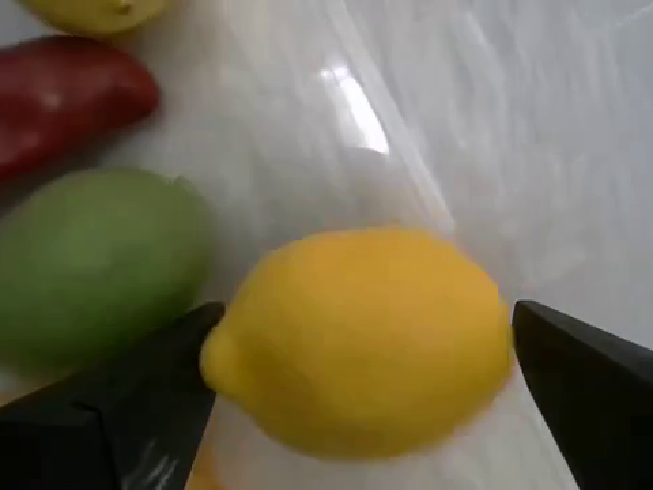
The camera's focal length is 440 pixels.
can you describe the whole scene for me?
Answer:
a yellow lemon sits between the dark fingers of a gripper, over a shiny pale surface. to the left are a green oval object and a dark red one, with part of another yellow item at the top edge. the picture is a bit blurry.
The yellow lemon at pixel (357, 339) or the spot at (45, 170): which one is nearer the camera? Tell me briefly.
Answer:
The yellow lemon at pixel (357, 339), I think.
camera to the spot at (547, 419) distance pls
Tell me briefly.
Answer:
I'd say 9 centimetres.
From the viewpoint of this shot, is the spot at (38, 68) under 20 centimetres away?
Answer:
Yes
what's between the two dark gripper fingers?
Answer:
a yellow lemon is between them.
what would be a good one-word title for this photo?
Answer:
produce
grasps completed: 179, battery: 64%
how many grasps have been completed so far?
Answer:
179 grasps
